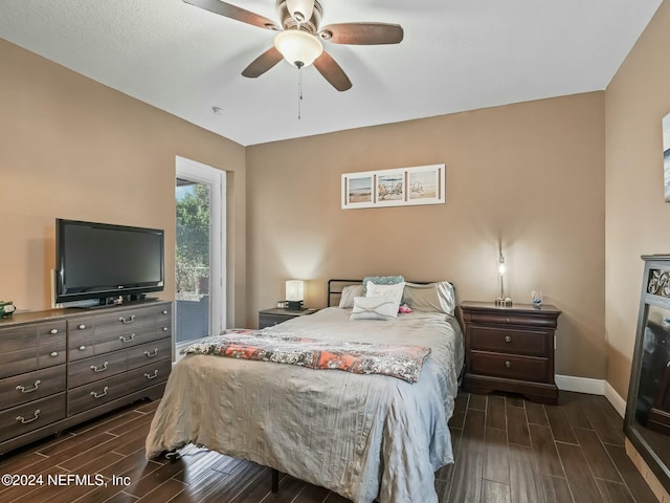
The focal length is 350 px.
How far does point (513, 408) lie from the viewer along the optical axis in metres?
3.02

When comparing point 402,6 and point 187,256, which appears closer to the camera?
point 402,6

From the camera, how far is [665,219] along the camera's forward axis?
221 cm

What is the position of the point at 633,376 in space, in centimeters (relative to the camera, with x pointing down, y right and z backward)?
(82, 196, -229)

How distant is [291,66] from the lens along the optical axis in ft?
9.58

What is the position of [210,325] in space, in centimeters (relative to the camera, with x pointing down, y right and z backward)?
(100, -168, -475)

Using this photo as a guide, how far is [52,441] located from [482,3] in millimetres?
4143

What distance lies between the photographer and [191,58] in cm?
279

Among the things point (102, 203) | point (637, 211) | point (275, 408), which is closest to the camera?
point (275, 408)

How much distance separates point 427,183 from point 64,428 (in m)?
3.91

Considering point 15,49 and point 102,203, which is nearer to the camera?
point 15,49

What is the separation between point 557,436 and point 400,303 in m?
1.64

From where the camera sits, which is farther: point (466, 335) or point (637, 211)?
point (466, 335)

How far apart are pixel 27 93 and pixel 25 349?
1943mm

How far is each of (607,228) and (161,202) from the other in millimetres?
4462

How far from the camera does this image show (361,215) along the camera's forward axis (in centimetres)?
432

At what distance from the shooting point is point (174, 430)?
6.83ft

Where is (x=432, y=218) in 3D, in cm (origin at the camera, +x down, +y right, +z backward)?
(-37, 110, -396)

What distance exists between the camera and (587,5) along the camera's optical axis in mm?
2223

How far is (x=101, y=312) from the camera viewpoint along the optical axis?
2.80 metres

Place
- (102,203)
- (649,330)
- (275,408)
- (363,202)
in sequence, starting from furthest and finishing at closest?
(363,202) → (102,203) → (649,330) → (275,408)

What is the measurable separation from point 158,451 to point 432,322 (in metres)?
2.24

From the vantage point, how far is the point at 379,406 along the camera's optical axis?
5.45 ft
